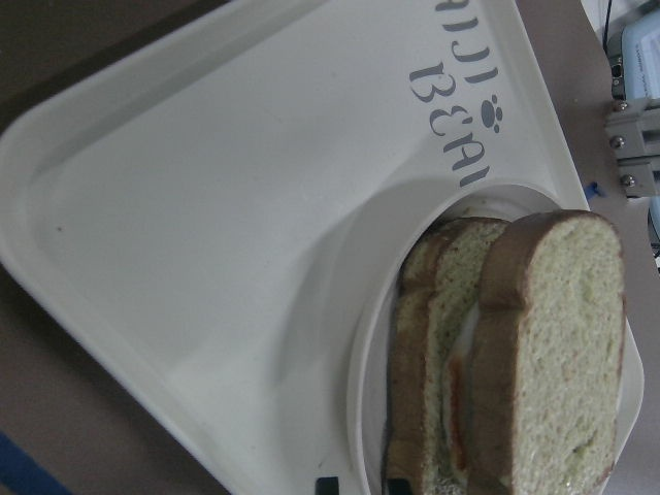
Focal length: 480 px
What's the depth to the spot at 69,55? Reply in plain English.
Along the camera's viewing axis, the spot at 69,55 is 14.9 centimetres out.
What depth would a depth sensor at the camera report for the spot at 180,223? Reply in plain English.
The z-distance from the camera to the spot at 180,223 is 17.0 centimetres.
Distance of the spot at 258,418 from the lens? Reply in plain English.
As far as I can tell, the spot at 258,418 is 19.0 centimetres from the camera.
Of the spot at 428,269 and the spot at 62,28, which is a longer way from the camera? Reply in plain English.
Comparing how far the spot at 428,269 and the spot at 62,28 are from the camera, the farther is the spot at 428,269.
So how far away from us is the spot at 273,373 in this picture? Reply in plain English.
The spot at 273,373 has a depth from the camera of 19.4 centimetres.
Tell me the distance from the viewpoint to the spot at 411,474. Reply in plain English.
The depth of the spot at 411,474 is 20.5 centimetres.
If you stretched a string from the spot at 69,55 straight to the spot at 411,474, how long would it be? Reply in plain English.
The Euclidean distance from the spot at 69,55 to the spot at 411,474 measures 20.3 centimetres.
